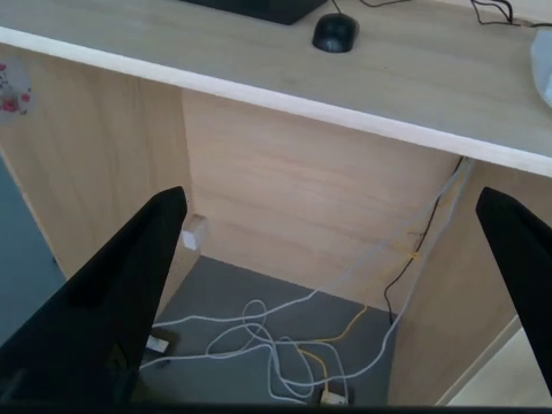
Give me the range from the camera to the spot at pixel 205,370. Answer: 1.088 m
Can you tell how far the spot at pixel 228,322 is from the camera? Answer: 1.180 m
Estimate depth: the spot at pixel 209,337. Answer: 1.152 m
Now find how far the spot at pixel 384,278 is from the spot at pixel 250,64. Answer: 0.920 m
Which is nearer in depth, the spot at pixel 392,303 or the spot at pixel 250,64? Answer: the spot at pixel 250,64
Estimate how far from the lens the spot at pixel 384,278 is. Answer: 1.133 m
